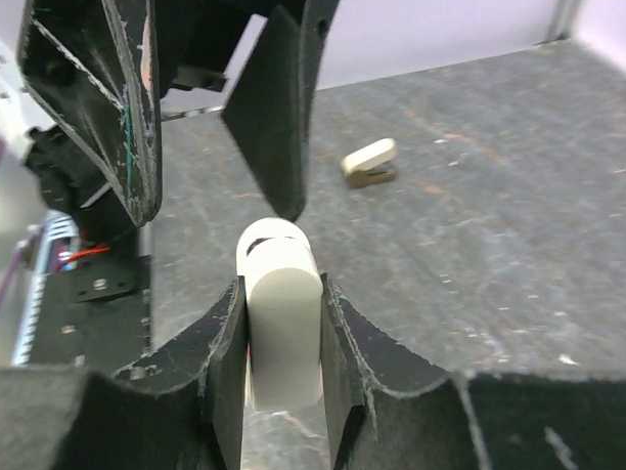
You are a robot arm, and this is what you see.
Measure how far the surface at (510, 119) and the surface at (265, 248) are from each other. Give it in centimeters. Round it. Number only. 59
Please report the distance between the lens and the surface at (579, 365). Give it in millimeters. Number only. 376
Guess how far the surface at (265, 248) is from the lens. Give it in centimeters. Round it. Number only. 13
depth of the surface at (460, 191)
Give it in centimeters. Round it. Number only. 52
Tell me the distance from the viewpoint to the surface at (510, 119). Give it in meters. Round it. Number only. 0.62
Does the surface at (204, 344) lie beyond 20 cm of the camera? No
